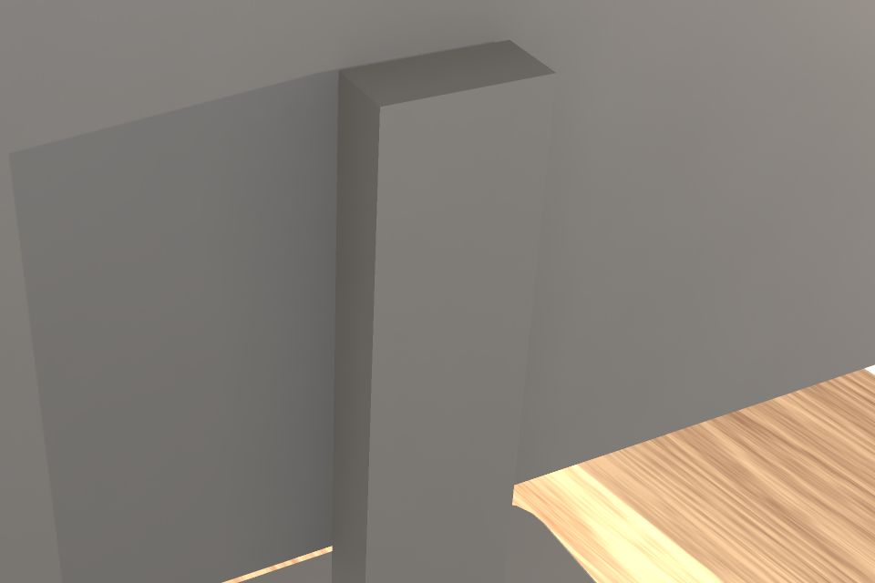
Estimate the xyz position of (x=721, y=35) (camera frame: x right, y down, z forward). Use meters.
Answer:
(0.091, -0.082, 0.462)

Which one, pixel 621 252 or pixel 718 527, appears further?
pixel 718 527

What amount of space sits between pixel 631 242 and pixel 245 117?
15.7cm

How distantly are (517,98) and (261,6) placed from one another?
75 millimetres

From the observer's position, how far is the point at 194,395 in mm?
431

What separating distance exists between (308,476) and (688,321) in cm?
15.3

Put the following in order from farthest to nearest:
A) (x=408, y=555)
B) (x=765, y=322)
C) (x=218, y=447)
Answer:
(x=765, y=322) → (x=408, y=555) → (x=218, y=447)

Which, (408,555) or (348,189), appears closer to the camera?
(348,189)

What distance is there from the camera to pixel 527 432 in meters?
0.513

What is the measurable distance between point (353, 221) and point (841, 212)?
0.710 feet

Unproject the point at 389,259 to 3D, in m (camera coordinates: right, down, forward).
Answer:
(-0.013, -0.009, 0.406)

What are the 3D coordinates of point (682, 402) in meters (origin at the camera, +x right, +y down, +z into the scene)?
(0.093, 0.042, 0.549)

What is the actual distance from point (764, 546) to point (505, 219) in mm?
301

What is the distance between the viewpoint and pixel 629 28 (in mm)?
442

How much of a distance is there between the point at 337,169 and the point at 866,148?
0.218 meters

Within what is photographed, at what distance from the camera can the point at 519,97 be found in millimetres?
400

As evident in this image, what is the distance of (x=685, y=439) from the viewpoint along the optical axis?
719 mm

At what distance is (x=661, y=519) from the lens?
0.667 m

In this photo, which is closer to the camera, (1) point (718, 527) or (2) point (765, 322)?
(2) point (765, 322)

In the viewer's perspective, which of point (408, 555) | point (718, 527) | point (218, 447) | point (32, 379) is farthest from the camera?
point (718, 527)

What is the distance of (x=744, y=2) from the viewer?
460 mm

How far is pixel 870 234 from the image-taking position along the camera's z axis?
554 millimetres

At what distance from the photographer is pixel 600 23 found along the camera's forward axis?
435 mm
